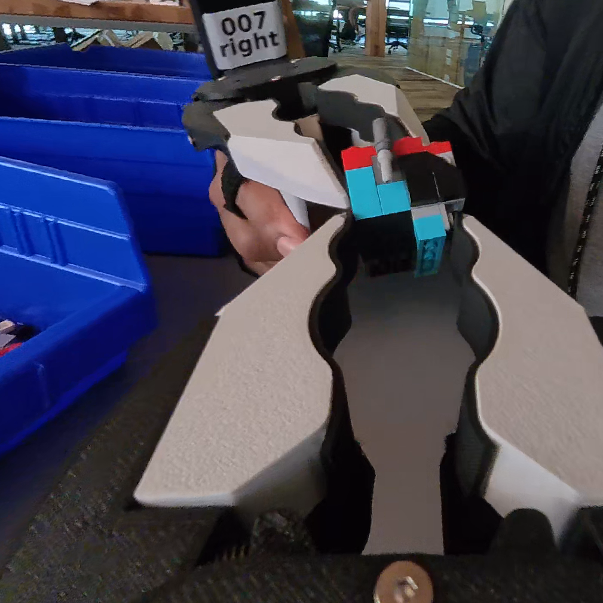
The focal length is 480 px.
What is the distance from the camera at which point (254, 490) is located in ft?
0.226

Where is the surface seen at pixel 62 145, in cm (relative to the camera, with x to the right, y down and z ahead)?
(-15.3, -10.8, 36.2)

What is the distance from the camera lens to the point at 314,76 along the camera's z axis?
0.762ft

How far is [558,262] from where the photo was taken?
36.5 cm

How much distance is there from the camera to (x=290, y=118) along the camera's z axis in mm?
239

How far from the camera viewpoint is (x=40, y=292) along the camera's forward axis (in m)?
0.312

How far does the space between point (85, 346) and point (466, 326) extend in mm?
196

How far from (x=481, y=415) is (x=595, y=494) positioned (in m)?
0.018

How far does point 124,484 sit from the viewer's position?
0.073 metres

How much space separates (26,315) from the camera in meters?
0.329

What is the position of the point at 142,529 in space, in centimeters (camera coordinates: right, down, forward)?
(-1.8, 2.8, 6.8)

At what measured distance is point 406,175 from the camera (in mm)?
129

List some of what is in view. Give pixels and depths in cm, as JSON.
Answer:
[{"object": "brick block", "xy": [397, 222], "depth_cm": 13.0}, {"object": "blue bin", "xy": [15, 253], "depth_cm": 30.6}]
